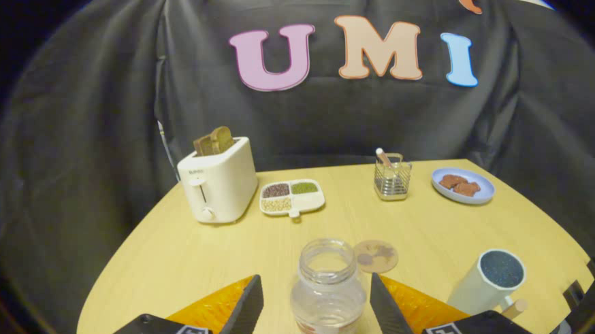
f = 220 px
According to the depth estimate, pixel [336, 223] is 0.42 m from the camera.
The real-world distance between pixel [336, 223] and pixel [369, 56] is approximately 0.63 m.
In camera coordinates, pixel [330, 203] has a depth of 0.50 m.
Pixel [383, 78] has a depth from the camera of 0.68 m.
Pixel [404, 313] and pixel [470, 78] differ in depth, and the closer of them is pixel [404, 313].
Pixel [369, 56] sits 0.64 m from the camera.
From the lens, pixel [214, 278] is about 0.30 m away.
